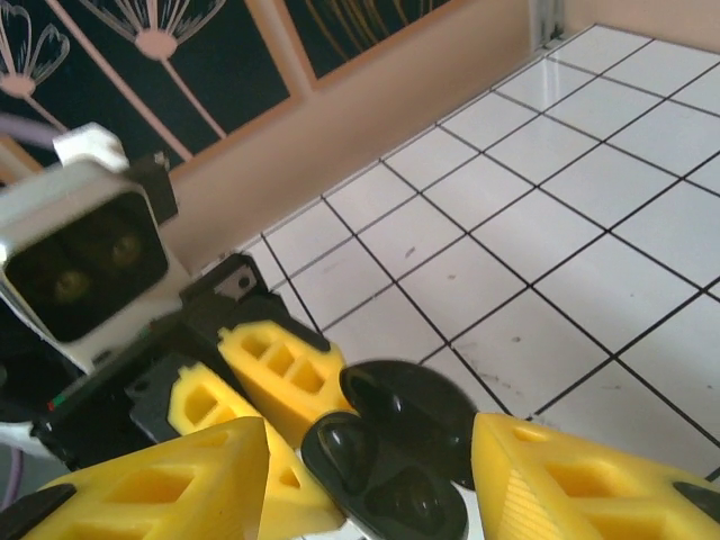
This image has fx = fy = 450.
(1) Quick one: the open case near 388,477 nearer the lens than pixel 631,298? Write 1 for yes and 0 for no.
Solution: 1
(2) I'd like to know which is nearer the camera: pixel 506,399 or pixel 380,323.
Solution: pixel 506,399
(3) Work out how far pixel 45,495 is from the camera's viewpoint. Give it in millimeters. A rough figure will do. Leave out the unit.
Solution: 62
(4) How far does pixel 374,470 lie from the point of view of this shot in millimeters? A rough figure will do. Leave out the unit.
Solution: 112
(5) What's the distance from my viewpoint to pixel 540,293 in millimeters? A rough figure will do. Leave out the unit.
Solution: 431
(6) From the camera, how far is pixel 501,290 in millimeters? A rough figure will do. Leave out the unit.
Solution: 445
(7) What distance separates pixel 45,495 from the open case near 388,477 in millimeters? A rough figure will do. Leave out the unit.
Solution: 74
